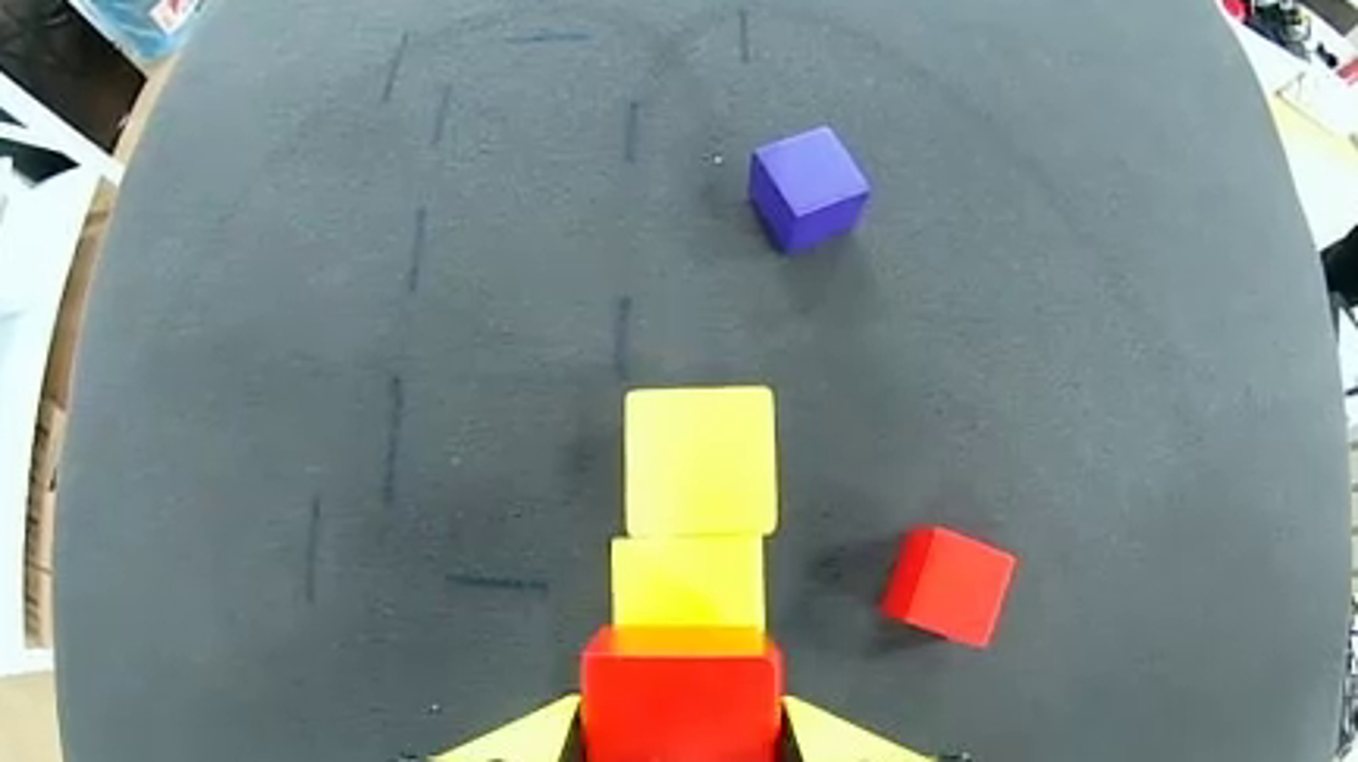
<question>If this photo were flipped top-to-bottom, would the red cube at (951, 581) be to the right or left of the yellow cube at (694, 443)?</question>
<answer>right</answer>
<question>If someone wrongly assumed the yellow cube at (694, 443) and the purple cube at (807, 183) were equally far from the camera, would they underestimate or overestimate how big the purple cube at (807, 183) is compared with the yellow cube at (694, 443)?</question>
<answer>underestimate</answer>
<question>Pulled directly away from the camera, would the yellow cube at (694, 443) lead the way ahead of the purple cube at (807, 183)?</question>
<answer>no</answer>
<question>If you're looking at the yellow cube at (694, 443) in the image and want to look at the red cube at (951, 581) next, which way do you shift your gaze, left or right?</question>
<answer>right</answer>
